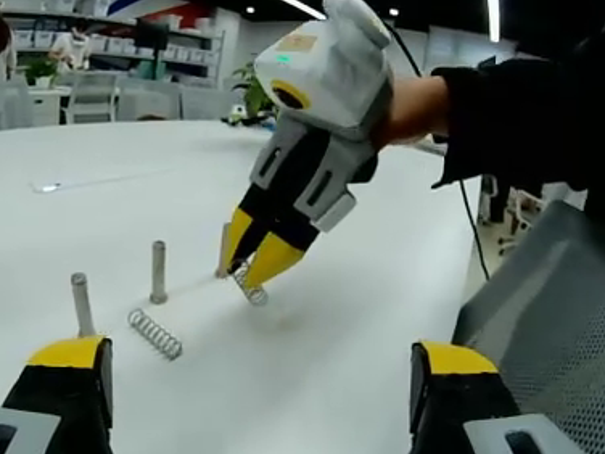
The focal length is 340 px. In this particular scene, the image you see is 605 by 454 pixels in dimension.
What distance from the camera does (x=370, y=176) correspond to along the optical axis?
0.770 feet

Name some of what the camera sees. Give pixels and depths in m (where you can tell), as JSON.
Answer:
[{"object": "pins", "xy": [82, 303], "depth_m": 0.200}, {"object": "mesh chair", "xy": [568, 383]}]

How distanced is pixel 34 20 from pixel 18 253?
211.94 inches

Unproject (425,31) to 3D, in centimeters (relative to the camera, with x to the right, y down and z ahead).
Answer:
(228.1, -336.9, 505.2)

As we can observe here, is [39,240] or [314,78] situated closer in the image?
[314,78]

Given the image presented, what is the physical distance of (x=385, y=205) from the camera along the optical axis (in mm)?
711

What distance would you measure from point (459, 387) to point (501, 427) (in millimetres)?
23

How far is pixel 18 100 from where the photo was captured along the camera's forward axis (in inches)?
38.14

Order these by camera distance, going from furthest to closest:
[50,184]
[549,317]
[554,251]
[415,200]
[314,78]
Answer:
[415,200]
[50,184]
[554,251]
[549,317]
[314,78]

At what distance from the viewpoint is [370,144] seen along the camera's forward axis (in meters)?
0.220

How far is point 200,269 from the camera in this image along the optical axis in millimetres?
354

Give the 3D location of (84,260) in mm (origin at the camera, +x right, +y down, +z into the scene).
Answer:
(-228, 41, 308)

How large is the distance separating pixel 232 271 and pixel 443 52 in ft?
19.863

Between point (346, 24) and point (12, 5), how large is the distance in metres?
5.835

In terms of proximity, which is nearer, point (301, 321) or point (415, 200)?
point (301, 321)

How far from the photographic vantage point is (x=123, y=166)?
0.632 metres

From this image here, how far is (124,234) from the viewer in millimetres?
383

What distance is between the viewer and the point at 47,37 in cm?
331.7
